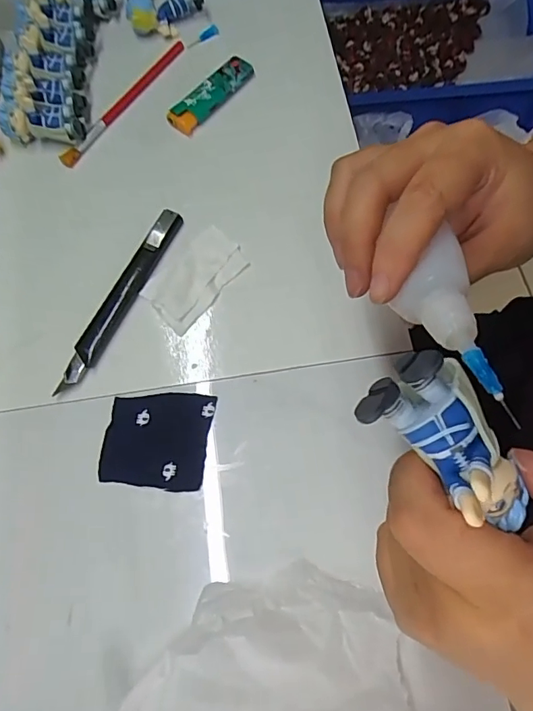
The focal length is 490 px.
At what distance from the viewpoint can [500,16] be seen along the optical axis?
0.933 meters

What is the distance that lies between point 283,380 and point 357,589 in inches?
4.83

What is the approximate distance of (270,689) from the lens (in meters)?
0.228

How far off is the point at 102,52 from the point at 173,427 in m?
0.319

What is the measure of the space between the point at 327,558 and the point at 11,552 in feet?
0.577

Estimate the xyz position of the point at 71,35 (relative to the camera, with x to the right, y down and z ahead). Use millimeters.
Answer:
(-155, -255, 391)

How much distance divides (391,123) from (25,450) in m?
0.740

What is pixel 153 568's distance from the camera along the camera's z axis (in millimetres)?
265

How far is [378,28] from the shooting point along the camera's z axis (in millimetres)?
965

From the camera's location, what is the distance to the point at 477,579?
136 mm

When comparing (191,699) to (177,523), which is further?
(177,523)

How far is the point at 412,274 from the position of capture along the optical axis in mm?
175

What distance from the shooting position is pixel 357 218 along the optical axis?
0.190 meters

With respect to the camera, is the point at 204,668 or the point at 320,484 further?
the point at 320,484

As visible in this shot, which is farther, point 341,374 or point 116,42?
point 116,42

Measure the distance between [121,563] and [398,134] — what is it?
2.524ft

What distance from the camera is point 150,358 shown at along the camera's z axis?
314 millimetres

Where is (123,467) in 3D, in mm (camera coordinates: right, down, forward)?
(-84, 66, 288)

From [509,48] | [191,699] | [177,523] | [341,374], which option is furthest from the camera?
[509,48]

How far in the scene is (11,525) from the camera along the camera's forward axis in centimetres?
28.0

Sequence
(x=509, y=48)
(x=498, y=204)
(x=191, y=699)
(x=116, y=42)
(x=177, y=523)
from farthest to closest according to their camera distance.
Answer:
(x=509, y=48) → (x=116, y=42) → (x=177, y=523) → (x=191, y=699) → (x=498, y=204)

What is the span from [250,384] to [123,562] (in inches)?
4.82

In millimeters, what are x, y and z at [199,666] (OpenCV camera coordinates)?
(-30, 141, 222)
